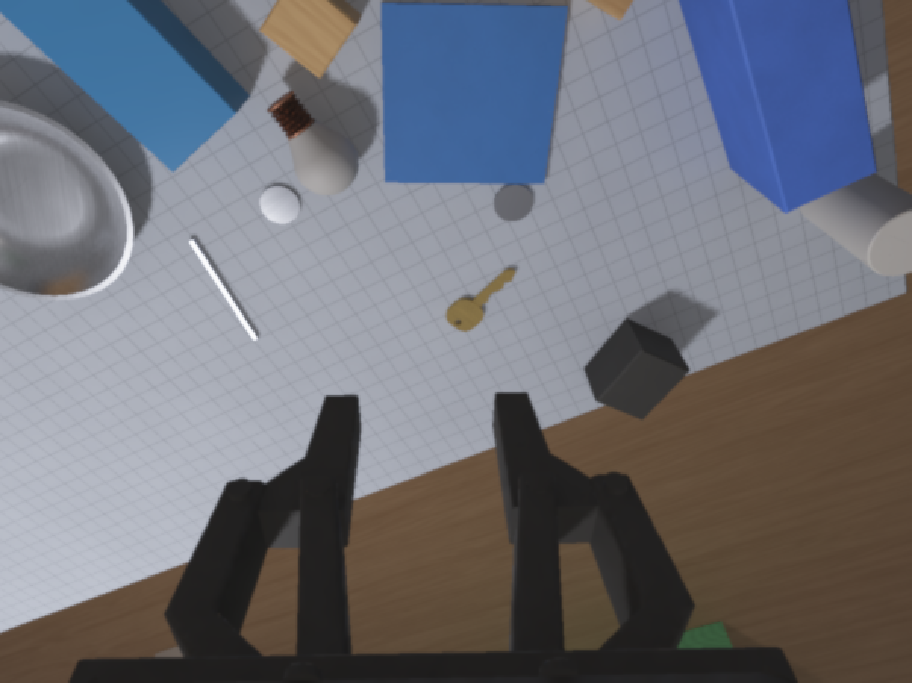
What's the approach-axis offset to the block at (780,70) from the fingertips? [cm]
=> 15.3 centimetres
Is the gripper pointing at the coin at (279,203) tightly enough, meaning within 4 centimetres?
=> Nope
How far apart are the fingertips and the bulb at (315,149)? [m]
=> 0.191 metres
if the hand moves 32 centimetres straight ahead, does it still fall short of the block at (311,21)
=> Nope
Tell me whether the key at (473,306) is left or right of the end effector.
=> Right
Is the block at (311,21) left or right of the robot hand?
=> Left
